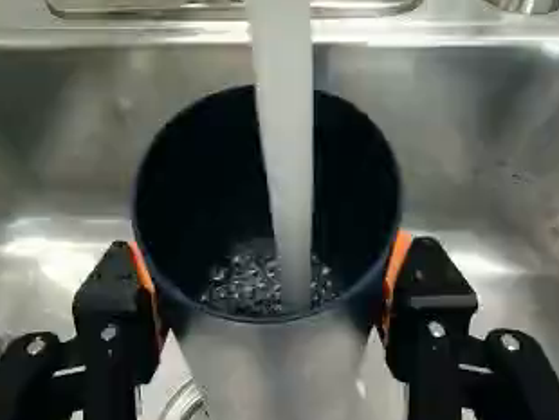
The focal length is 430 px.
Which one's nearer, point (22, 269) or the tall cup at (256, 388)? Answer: tall cup at (256, 388)
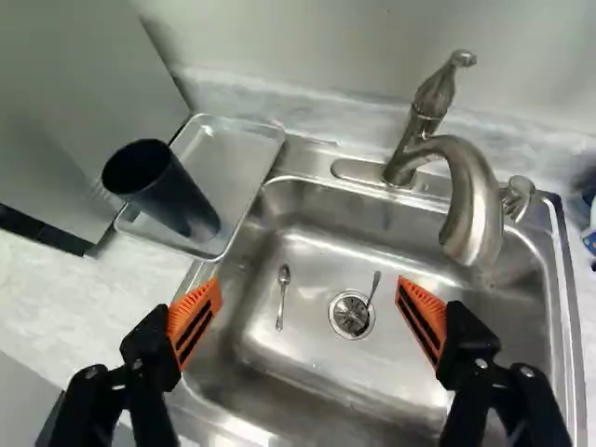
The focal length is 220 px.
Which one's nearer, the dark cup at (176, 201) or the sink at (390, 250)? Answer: dark cup
